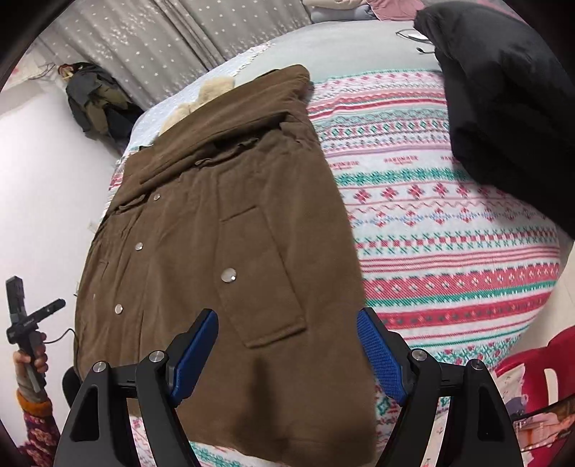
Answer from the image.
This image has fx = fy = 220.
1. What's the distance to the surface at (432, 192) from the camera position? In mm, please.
184 millimetres
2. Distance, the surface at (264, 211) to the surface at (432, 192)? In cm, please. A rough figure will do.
18 centimetres
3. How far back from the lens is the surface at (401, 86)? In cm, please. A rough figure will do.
27 centimetres
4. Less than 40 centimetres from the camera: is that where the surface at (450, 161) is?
yes
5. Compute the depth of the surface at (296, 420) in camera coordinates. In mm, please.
123 millimetres
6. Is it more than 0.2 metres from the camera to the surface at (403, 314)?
no
